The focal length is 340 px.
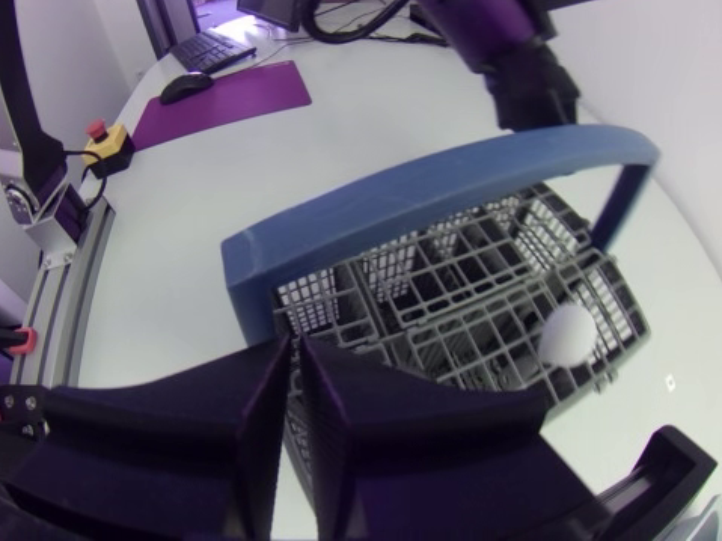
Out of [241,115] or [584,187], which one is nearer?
[584,187]

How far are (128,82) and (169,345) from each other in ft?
8.849

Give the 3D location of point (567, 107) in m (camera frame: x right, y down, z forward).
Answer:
(0.102, -0.073, 0.127)

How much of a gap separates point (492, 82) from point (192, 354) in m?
0.309

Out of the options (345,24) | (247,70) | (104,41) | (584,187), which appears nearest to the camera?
(584,187)

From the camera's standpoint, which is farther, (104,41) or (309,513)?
(104,41)

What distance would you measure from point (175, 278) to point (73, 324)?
132 mm

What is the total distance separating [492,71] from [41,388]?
41.7 centimetres

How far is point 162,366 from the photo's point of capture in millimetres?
269

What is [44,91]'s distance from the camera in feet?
3.190

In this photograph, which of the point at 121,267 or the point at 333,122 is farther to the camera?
the point at 333,122

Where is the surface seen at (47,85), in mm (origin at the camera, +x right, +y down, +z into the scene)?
(-1550, -954, 990)

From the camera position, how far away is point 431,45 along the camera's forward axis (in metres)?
0.708

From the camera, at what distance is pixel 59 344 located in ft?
0.768

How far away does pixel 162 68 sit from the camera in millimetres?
745

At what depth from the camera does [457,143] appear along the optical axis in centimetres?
45.2

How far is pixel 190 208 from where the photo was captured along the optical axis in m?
0.388

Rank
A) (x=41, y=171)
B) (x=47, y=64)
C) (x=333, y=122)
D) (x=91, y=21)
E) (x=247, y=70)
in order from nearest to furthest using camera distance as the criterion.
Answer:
(x=41, y=171), (x=333, y=122), (x=247, y=70), (x=47, y=64), (x=91, y=21)

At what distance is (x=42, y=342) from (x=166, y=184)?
11.06 inches

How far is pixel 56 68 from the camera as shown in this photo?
3.403ft

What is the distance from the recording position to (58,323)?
0.245 m

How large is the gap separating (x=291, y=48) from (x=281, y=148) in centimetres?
46.7

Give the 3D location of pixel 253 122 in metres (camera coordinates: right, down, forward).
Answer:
(-0.167, -0.240, 0.499)
